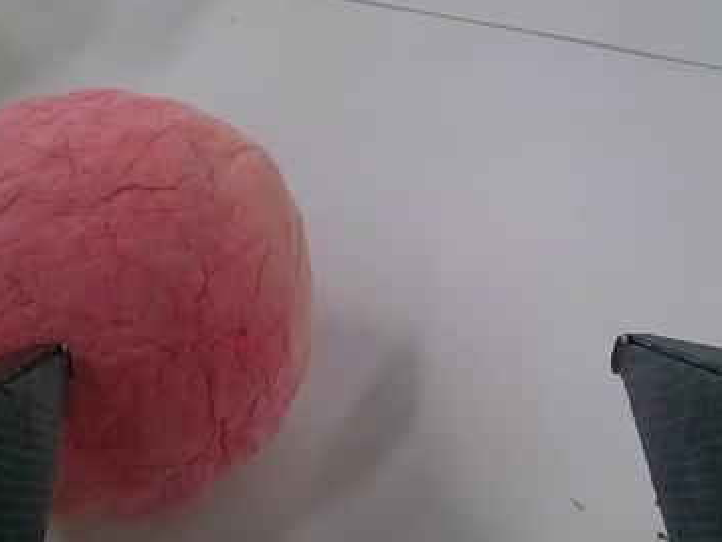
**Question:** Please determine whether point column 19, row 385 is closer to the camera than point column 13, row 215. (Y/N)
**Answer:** Y

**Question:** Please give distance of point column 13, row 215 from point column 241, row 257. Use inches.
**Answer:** 1.2

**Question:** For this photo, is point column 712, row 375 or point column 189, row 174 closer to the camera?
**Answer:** point column 712, row 375

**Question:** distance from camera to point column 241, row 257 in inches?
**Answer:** 4.2

